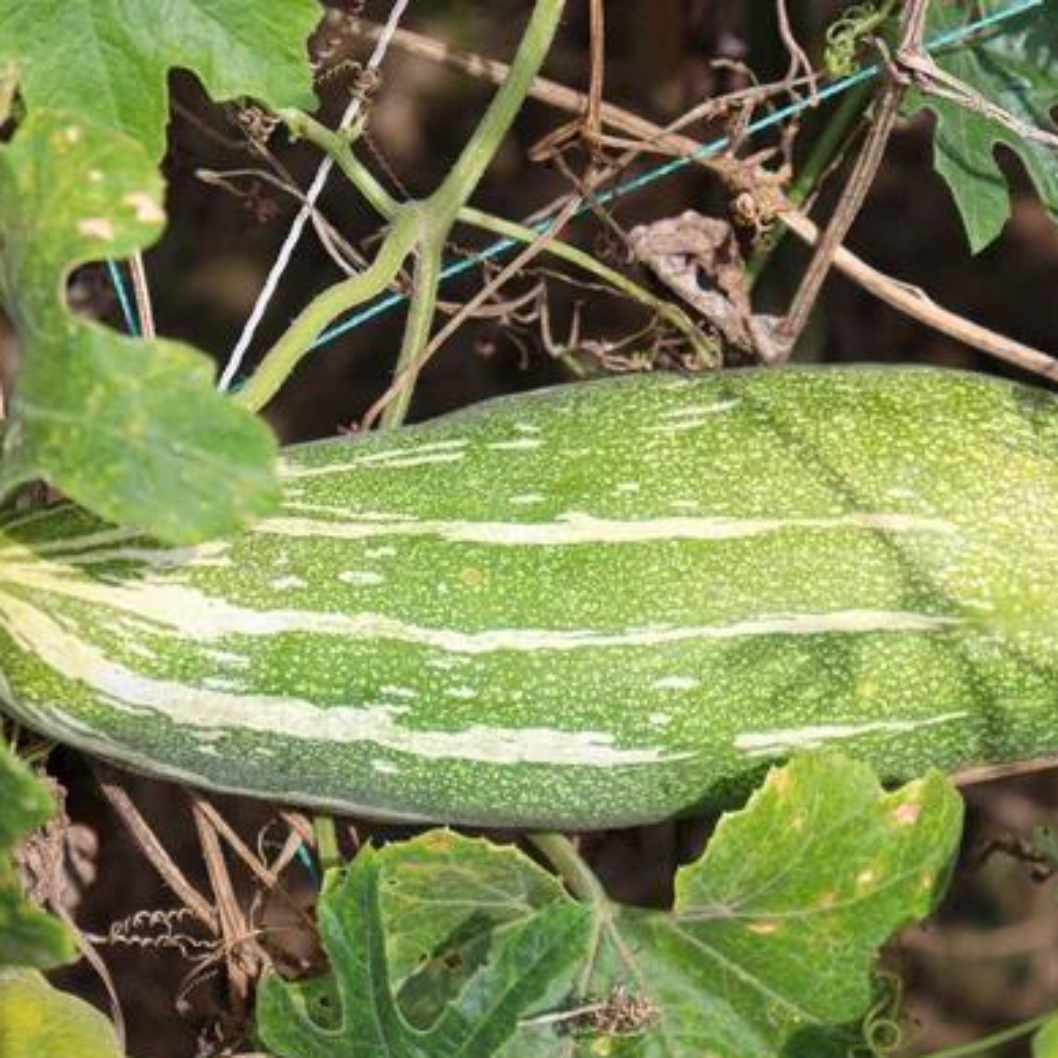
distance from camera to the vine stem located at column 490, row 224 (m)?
0.775 m
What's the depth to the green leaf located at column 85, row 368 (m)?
0.611 m
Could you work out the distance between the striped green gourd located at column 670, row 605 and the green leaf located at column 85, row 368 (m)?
0.168 m
